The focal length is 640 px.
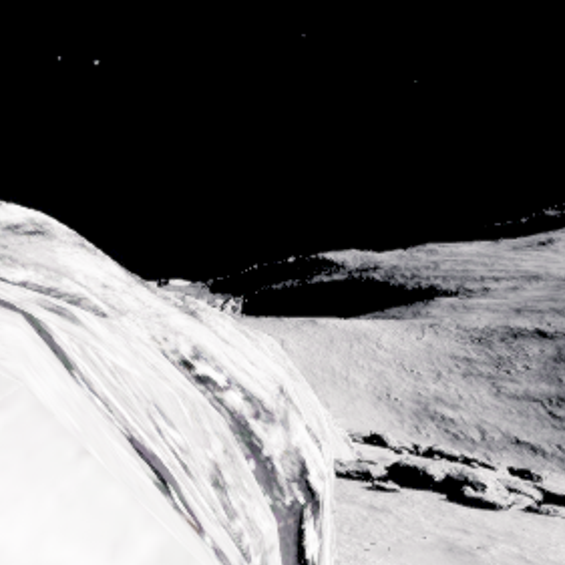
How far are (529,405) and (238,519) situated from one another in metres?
75.6

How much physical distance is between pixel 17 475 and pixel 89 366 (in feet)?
3.89

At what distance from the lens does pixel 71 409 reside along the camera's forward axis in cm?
175

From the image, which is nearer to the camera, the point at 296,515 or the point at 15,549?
the point at 15,549

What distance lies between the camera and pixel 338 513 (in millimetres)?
9637

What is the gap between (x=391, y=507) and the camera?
34.9 ft

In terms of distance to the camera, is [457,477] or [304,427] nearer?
[304,427]

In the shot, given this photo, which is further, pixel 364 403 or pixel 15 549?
pixel 364 403

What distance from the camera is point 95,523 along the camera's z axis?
1300mm

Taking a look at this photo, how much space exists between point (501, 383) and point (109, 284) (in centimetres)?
8092

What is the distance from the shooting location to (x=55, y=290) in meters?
4.53

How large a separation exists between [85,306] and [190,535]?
2506 mm

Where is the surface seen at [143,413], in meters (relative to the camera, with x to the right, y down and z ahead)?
(-0.54, 0.49, 2.70)

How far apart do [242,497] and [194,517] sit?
145 centimetres

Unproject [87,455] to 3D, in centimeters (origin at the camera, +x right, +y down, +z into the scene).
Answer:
(-39, 33, 138)

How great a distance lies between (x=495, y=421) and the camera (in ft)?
227

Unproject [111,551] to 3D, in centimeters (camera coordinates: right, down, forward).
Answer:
(-31, 47, 128)

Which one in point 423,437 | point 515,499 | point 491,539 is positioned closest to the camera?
point 491,539

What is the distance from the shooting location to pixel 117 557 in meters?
1.28

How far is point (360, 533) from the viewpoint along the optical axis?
8528 millimetres

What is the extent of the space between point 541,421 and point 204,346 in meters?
70.6

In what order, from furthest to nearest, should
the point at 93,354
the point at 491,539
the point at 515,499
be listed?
the point at 515,499
the point at 491,539
the point at 93,354

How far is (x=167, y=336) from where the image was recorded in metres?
4.92
